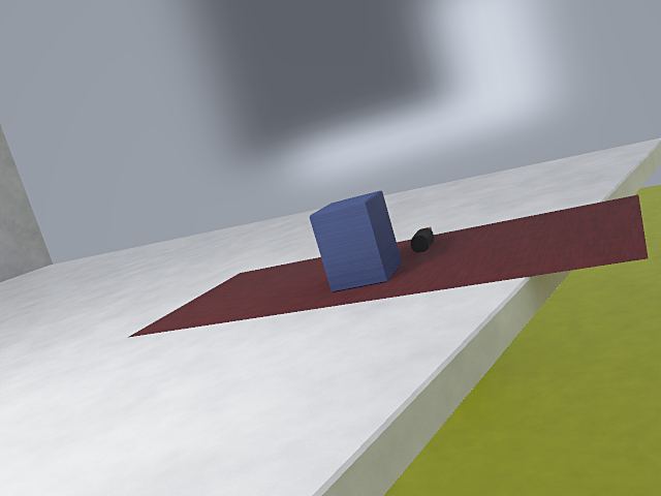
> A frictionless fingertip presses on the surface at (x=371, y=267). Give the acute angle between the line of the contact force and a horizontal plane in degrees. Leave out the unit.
0
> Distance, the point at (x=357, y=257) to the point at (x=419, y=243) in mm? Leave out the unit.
102
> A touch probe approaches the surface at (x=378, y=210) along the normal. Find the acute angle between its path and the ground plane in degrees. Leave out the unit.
0
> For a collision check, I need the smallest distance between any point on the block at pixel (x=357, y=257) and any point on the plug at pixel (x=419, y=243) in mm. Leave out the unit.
32
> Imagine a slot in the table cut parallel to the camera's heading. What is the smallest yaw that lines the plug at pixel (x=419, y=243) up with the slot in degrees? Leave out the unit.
22
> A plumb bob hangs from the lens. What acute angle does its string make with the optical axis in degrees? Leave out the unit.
80
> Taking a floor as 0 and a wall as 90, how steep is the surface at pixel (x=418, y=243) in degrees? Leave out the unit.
89
